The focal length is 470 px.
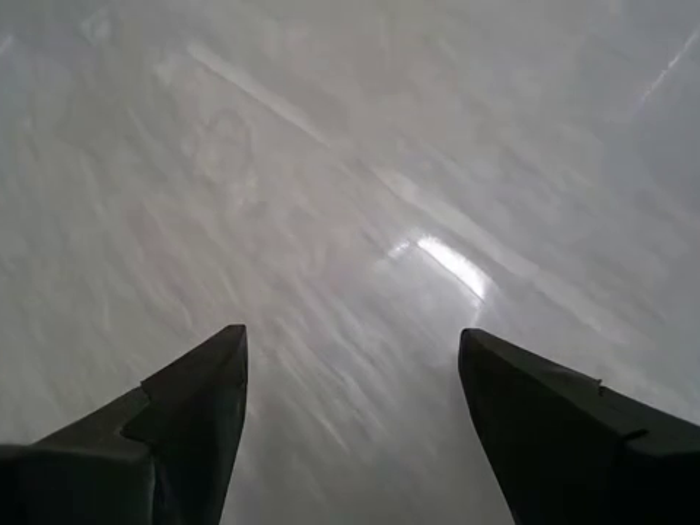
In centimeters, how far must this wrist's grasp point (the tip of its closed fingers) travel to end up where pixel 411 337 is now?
3.1

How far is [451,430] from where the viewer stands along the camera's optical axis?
4.96 inches

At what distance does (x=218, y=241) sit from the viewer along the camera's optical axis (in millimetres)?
157

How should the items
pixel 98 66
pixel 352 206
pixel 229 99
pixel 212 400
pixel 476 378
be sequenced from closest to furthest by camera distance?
pixel 212 400, pixel 476 378, pixel 352 206, pixel 229 99, pixel 98 66

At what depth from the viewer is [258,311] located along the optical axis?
0.146m

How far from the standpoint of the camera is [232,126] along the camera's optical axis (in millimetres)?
171

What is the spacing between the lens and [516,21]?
161 mm

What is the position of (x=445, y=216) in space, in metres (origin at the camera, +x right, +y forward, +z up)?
(0.028, 0.145, 0.014)

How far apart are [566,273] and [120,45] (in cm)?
19.7

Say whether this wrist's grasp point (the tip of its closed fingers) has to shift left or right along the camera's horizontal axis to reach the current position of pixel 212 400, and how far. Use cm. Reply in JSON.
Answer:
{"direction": "left", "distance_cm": 2.3}

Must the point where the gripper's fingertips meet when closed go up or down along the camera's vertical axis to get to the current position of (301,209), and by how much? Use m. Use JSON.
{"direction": "up", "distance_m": 0.037}

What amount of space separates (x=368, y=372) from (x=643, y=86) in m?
0.116

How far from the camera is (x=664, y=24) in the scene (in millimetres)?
151

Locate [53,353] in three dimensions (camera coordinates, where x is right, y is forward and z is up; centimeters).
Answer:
(-10.4, 15.6, -3.2)

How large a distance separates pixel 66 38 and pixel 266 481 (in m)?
0.212

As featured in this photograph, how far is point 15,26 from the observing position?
0.218m

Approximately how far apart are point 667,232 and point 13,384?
0.688 ft

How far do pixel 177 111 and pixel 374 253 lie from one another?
0.099 meters

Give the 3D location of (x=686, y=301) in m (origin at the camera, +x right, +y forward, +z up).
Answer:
(0.084, 0.126, -0.010)

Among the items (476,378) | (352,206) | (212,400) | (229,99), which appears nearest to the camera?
(212,400)

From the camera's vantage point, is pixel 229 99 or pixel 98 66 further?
pixel 98 66

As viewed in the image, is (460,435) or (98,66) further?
(98,66)

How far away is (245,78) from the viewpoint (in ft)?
0.580

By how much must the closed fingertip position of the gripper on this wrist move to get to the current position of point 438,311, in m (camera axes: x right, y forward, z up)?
(0.024, 0.027, 0.005)

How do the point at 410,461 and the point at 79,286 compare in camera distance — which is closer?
the point at 410,461

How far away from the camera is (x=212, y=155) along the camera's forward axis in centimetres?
16.9

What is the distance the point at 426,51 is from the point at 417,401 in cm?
11.6
